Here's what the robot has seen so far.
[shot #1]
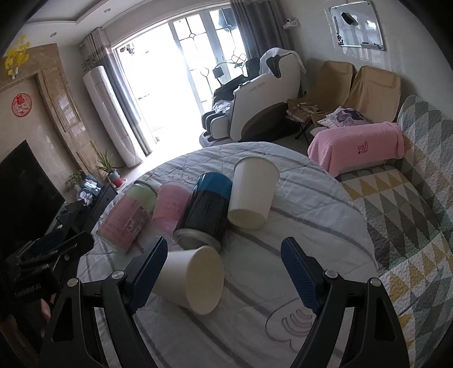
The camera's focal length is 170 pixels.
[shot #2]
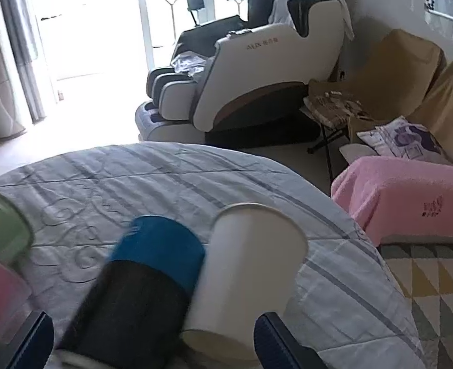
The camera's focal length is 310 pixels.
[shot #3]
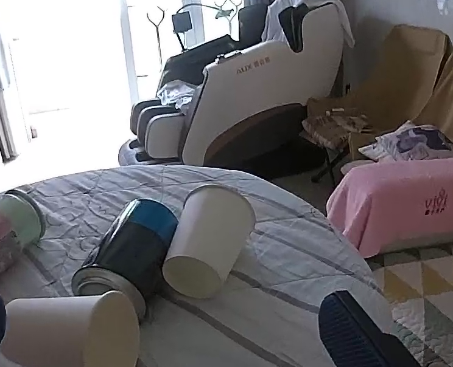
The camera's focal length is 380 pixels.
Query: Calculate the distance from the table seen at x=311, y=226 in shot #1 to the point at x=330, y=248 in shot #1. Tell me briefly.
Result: 0.042 m
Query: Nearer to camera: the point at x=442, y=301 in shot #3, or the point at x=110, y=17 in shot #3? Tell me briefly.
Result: The point at x=442, y=301 in shot #3.
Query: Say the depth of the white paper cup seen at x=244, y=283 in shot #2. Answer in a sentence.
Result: It's 0.169 m away.
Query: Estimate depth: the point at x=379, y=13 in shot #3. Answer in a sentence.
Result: It's roughly 2.015 m from the lens.
